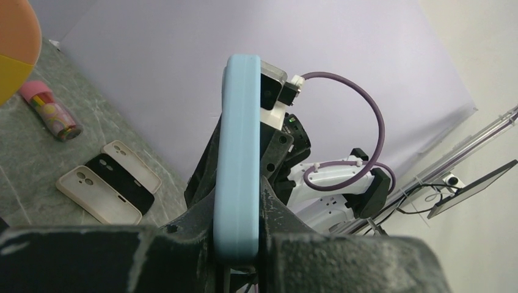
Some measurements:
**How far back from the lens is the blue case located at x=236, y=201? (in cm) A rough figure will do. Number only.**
7

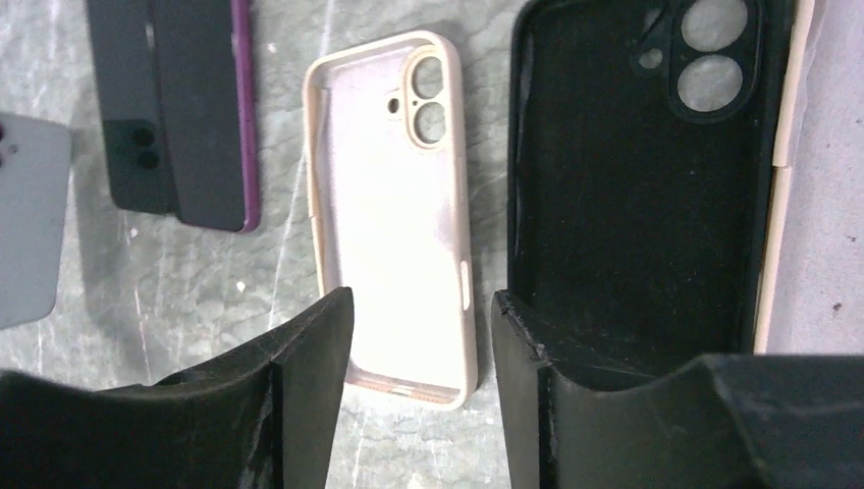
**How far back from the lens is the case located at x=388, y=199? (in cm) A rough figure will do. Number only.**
20

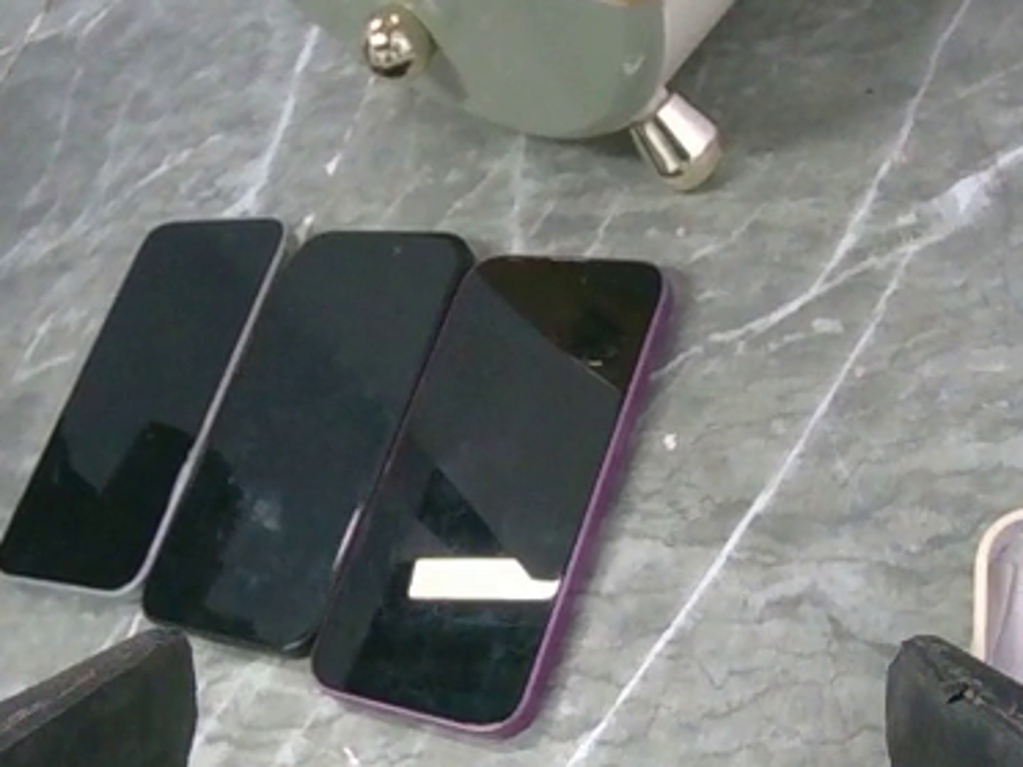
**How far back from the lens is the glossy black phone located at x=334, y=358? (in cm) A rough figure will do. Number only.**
38

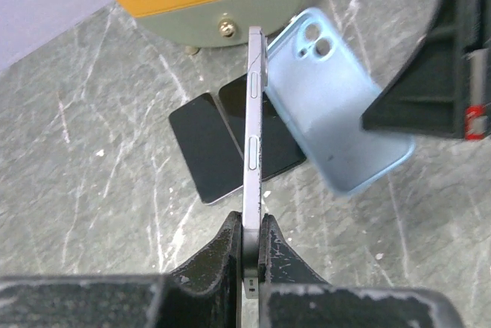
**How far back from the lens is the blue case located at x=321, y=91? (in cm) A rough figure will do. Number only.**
27

